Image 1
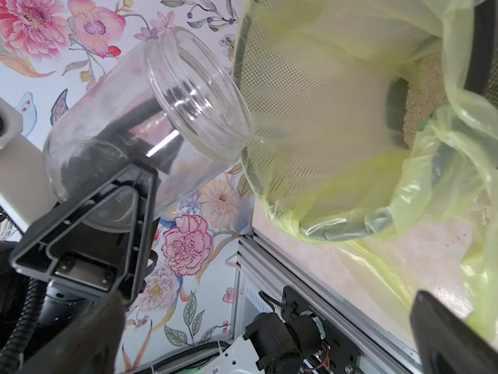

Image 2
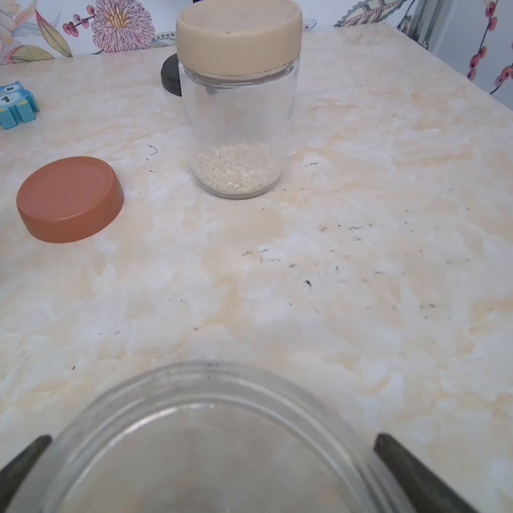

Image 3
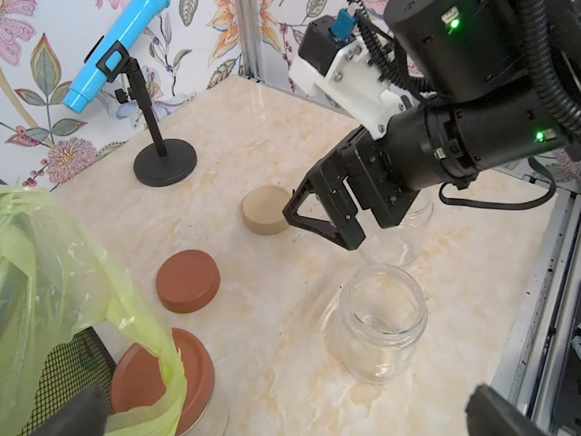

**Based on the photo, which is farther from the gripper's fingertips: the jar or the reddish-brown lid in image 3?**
the reddish-brown lid

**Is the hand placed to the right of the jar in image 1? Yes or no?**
yes

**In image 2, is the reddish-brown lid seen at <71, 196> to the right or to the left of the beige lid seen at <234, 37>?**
left

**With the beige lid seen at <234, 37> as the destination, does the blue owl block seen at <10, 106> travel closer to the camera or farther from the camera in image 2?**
closer

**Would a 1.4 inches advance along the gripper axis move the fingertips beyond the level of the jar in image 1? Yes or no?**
no

